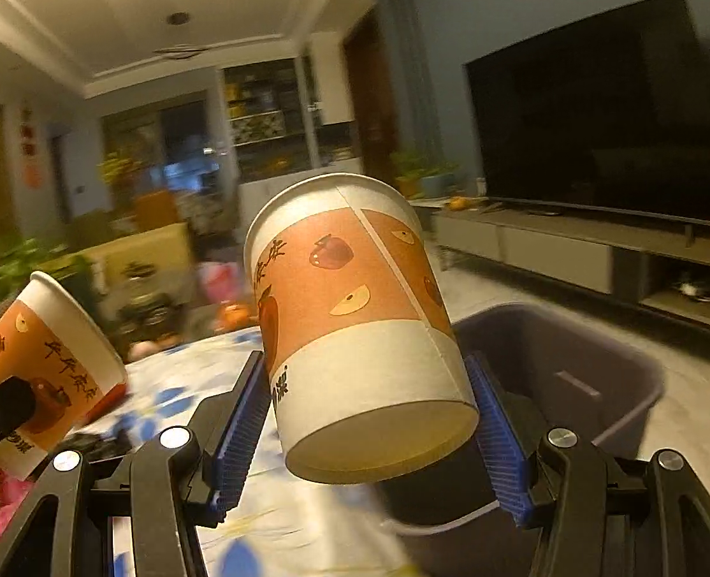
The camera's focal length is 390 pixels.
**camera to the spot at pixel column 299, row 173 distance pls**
The distance from the camera to the spot at pixel column 299, row 173 is 5.016m.

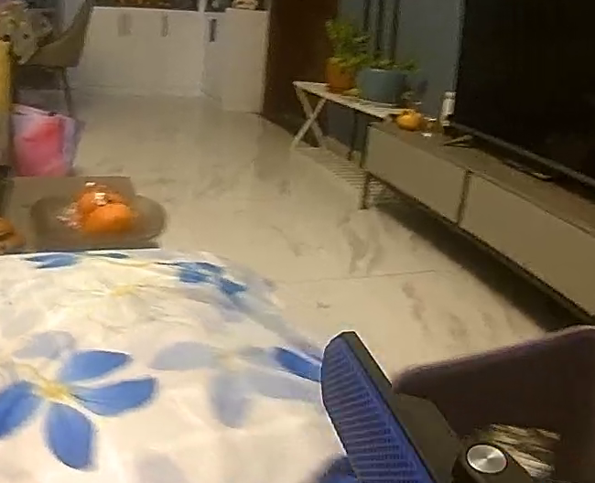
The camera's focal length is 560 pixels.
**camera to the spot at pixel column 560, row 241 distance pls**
The distance from the camera to the spot at pixel column 560, row 241 is 1.518m.

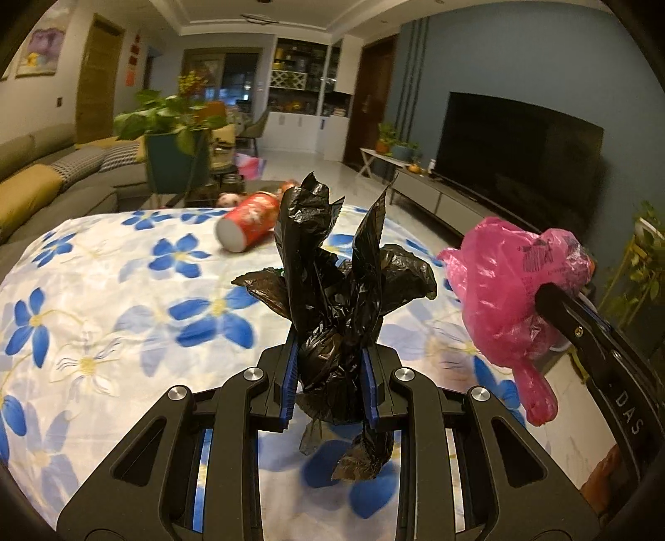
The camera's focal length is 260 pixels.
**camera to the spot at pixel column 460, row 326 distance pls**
The distance from the camera to the spot at pixel column 460, row 326 is 0.234m.

